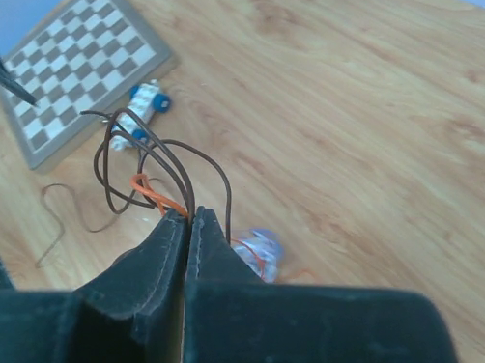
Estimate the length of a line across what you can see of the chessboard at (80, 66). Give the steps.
Real size ~ 29.1 cm
Endpoints: (10, 126), (141, 16)
Size in pixels = sqrt((141 - 10)**2 + (126 - 16)**2) = 171 px
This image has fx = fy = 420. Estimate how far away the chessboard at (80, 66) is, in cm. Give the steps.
Distance from the camera = focal length * real size / size in pixels = 420 * 29.1 / 171 = 71.5 cm
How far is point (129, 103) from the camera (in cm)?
62.3
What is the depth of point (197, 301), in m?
0.033
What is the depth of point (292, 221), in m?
0.494
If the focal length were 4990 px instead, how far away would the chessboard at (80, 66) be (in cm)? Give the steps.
Distance from the camera = focal length * real size / size in pixels = 4990 * 29.1 / 171 = 849.2 cm
